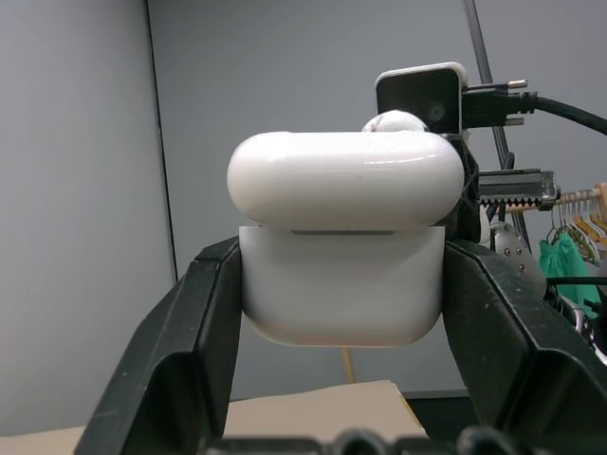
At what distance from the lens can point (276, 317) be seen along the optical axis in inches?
3.66

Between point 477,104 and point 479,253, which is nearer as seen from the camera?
point 479,253

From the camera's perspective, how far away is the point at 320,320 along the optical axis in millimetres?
92

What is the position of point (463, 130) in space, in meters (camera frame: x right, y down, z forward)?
(0.084, -0.053, 0.194)

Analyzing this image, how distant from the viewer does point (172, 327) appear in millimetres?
64

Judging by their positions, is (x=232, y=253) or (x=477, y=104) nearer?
(x=232, y=253)

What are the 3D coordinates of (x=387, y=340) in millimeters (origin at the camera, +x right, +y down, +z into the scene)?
(21, 28, 91)

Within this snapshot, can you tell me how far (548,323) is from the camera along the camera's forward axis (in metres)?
0.06

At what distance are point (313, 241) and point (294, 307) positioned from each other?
1.7 centimetres

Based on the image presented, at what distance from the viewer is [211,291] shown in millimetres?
73

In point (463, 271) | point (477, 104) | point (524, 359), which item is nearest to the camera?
point (524, 359)

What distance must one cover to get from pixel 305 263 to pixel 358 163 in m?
0.03

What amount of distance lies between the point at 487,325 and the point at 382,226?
1.15 inches

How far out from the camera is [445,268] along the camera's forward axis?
0.09 metres

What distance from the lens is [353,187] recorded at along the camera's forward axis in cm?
7.8

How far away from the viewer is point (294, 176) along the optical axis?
0.08m
